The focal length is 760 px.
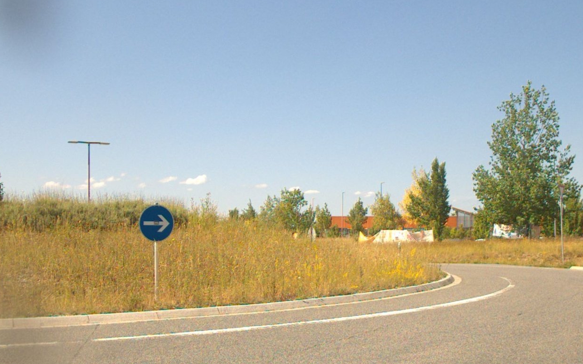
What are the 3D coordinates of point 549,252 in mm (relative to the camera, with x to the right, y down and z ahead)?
(13114, 3450, 38587)

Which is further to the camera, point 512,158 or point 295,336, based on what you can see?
point 512,158

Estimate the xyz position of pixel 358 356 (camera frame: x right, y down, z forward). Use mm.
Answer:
(719, 1801, 8186)

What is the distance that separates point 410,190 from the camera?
255ft

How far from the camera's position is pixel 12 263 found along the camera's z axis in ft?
46.6

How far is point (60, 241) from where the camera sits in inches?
604

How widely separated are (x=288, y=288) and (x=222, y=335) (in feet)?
14.1

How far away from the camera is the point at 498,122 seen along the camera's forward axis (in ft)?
171

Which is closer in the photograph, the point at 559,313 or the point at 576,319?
the point at 576,319

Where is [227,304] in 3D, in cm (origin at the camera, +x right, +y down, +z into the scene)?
(-103, 189, 1221)

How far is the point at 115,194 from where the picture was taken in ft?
65.2

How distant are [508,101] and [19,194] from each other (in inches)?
1587

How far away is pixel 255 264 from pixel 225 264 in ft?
2.01

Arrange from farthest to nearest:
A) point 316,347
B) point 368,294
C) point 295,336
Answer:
point 368,294, point 295,336, point 316,347

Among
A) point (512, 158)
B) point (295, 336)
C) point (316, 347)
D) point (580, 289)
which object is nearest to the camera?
point (316, 347)

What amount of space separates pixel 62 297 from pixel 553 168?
44.8 metres

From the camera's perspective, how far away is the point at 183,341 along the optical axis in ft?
30.3

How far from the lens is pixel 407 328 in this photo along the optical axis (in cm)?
1018

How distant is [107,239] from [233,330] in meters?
7.99

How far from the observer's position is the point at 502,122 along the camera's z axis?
53.7 meters

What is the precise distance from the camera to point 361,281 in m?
15.0

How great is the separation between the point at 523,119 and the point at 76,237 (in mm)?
39719

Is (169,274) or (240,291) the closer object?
(240,291)
